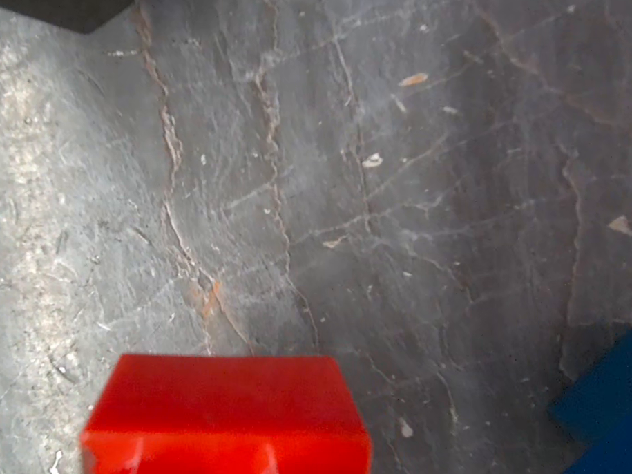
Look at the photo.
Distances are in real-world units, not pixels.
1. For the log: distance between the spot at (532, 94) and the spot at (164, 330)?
0.113 meters
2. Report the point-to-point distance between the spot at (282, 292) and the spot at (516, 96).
0.076 meters
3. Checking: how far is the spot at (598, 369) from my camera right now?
0.142 meters
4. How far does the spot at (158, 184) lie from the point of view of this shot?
0.123 meters
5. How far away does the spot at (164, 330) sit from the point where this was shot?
0.124 meters
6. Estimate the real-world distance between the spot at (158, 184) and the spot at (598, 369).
0.128 meters
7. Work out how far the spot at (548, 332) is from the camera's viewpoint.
0.142 meters
